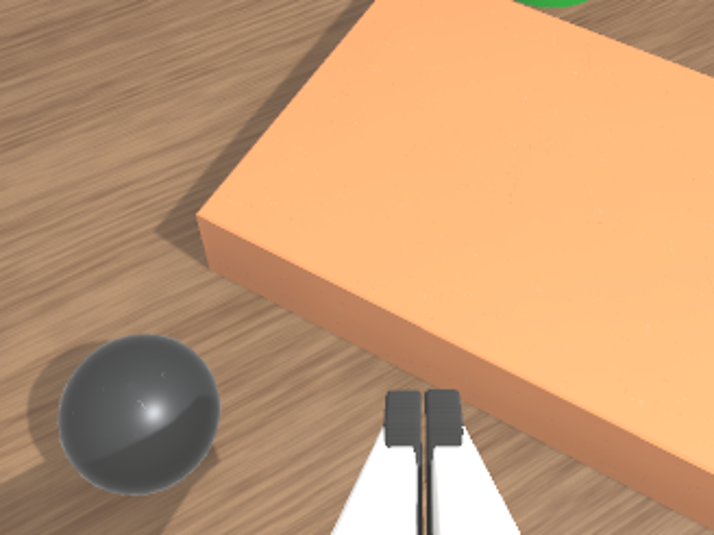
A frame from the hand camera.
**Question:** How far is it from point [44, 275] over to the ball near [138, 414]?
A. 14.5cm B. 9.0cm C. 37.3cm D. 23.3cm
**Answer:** B

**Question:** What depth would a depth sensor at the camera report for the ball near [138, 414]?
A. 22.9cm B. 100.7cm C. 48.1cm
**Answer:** A

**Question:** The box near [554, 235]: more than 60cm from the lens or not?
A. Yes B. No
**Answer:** B

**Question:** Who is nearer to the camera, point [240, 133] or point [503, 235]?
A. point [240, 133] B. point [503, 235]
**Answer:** B

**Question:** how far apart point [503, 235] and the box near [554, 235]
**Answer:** 1.5cm

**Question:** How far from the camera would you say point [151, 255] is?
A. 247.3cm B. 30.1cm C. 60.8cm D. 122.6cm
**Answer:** B

